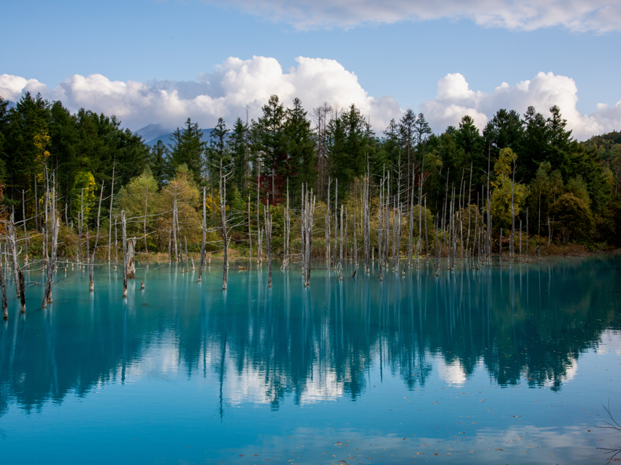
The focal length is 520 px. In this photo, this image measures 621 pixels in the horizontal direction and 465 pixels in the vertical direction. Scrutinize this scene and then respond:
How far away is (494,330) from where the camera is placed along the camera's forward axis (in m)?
16.1

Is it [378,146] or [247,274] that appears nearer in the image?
[247,274]

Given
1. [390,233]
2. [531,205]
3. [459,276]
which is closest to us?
[459,276]

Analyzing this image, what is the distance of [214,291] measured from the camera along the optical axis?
84.4 feet

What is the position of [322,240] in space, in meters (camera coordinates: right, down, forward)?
(0.88, 0.62, 39.43)

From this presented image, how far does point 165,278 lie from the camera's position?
31146 millimetres

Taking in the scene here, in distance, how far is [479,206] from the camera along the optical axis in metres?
50.1

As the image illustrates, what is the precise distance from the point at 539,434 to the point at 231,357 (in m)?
7.67

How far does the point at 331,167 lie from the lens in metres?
49.5

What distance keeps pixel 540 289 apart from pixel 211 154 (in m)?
40.6

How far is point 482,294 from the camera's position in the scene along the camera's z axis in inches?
949

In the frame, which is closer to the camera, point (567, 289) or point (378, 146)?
point (567, 289)

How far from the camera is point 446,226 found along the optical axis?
4777cm

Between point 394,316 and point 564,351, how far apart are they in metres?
6.53

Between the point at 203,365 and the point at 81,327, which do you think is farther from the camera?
the point at 81,327

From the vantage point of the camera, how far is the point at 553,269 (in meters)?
35.5

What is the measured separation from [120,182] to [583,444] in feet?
162

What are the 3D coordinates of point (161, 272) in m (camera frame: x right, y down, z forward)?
(-9.73, 2.63, 34.24)

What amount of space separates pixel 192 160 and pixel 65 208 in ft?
50.9

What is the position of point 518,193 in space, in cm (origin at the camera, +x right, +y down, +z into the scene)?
(1862, -348, 4645)

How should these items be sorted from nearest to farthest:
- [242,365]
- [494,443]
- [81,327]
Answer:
[494,443]
[242,365]
[81,327]

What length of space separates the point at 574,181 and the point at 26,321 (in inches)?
1780

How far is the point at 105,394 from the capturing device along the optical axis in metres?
10.4
